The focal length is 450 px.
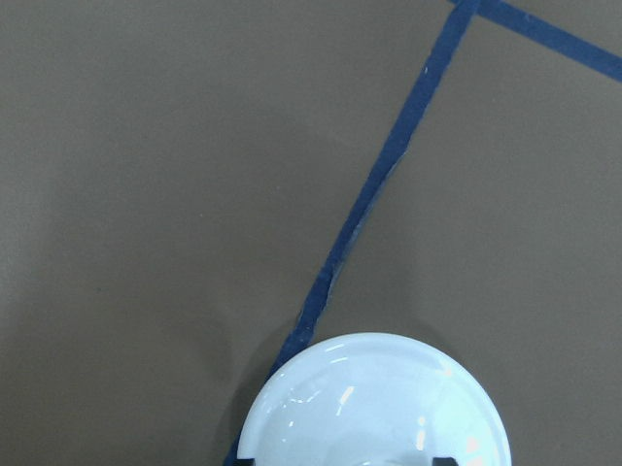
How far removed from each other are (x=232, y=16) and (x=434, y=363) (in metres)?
0.175

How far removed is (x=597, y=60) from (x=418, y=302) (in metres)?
0.132

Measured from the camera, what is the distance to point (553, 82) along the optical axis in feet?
0.645

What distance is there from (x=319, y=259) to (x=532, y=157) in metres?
0.103

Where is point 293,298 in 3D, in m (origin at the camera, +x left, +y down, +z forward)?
(0.008, 0.028, 0.199)

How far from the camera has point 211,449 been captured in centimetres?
19.9

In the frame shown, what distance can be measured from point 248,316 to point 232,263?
2.4 centimetres

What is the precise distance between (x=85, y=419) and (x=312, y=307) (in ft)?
0.375

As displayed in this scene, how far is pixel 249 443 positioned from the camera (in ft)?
0.607

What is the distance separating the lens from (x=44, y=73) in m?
0.207

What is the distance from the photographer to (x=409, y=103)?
7.83 inches

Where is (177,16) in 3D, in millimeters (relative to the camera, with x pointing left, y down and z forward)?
(61, -99, 204)

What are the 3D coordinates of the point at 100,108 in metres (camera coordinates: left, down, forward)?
(0.096, -0.058, 0.205)

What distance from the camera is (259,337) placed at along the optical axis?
200 millimetres

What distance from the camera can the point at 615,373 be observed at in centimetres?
19.3

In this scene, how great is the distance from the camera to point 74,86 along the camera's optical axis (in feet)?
0.676

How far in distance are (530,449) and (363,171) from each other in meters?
0.140

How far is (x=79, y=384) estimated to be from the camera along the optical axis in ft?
0.664
